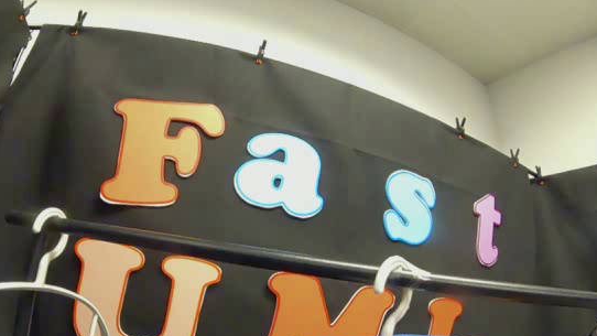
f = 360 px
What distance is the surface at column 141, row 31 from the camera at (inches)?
approx. 36.1 in
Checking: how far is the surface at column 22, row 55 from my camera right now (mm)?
approx. 744 mm
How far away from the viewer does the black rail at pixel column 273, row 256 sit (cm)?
approx. 27.7 cm
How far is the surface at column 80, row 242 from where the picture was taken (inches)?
approx. 23.7 in
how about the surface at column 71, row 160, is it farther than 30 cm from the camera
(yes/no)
yes
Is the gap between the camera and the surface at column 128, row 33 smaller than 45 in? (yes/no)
yes
